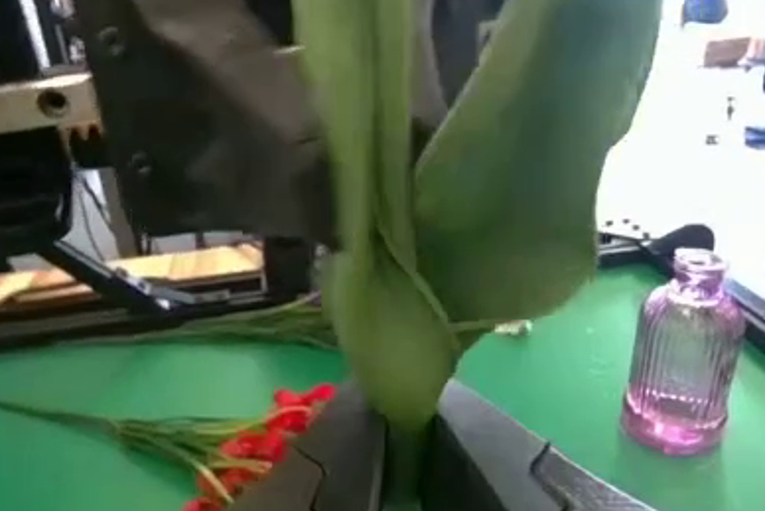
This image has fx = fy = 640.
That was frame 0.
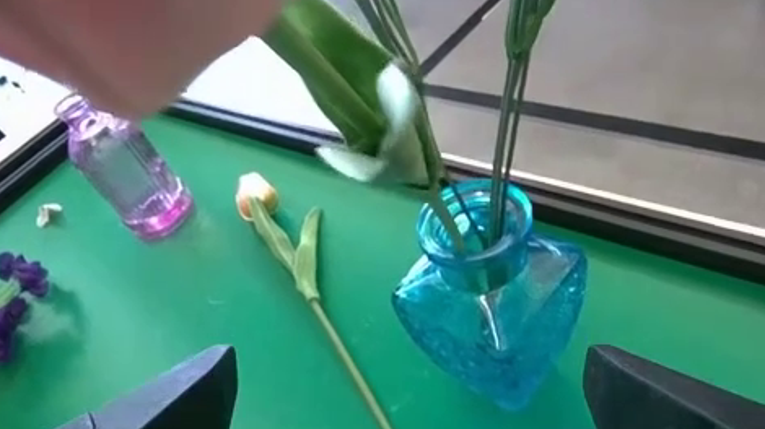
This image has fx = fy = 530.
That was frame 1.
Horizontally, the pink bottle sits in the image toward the left.
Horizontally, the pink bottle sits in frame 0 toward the right.
